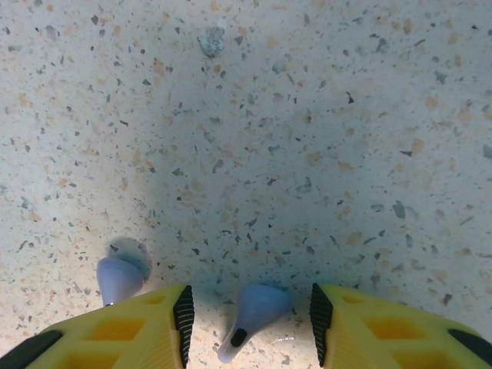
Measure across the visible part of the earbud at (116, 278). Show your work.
Physical size ≈ 1.3 cm
Endpoints: (99, 283), (140, 273)
Apparent size = sqrt((140 - 99)^2 + (283 - 273)^2) = 42 px
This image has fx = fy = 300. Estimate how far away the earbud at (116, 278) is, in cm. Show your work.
Depth = focal length * physical size / apparent size = 300 * 1.3 / 42 = 9.3 cm
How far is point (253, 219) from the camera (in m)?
0.094
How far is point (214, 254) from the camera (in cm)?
9.8
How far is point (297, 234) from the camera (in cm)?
9.2
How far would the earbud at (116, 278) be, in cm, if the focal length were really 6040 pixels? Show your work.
Depth = focal length * physical size / apparent size = 6040 * 1.3 / 42 = 187.0 cm
